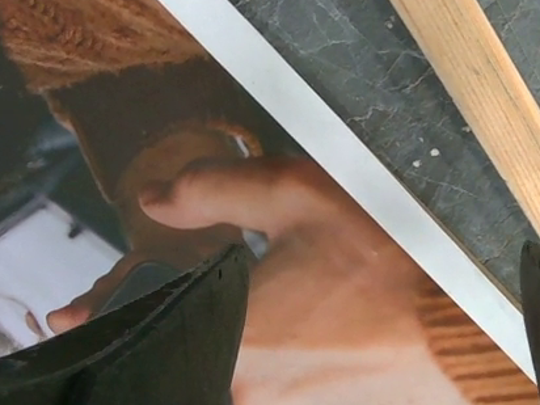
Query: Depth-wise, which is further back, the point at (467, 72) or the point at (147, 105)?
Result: point at (147, 105)
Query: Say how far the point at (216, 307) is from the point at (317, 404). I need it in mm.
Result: 132
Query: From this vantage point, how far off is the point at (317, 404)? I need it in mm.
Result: 238
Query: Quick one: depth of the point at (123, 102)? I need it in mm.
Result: 199
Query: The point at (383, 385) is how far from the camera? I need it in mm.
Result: 226
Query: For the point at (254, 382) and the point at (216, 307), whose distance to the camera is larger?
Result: point at (254, 382)
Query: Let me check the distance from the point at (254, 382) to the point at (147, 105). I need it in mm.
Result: 119
